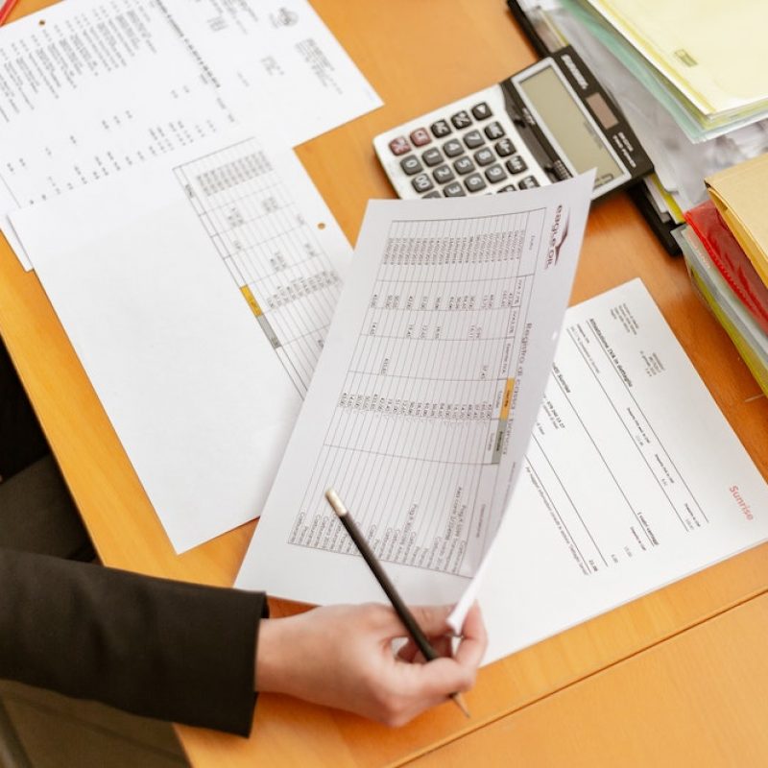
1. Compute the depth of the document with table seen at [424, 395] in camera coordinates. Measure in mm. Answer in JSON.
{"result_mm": 801}
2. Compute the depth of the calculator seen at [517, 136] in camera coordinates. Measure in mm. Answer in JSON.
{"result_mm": 901}
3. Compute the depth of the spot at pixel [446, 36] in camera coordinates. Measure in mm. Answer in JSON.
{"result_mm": 955}
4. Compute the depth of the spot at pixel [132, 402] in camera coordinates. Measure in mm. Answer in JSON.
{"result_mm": 832}
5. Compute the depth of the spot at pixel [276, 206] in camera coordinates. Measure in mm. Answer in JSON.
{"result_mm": 896}
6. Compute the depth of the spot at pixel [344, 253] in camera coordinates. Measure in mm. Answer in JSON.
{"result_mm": 880}
